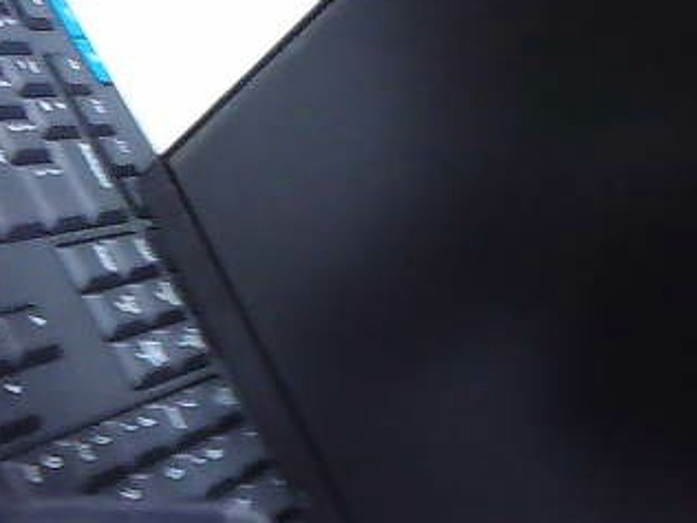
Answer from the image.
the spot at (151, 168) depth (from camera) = 30 cm.
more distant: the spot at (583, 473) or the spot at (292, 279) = The spot at (292, 279).
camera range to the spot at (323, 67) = 26 cm.
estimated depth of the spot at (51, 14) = 41 cm.
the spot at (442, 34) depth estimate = 24 cm.
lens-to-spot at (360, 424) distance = 27 cm.
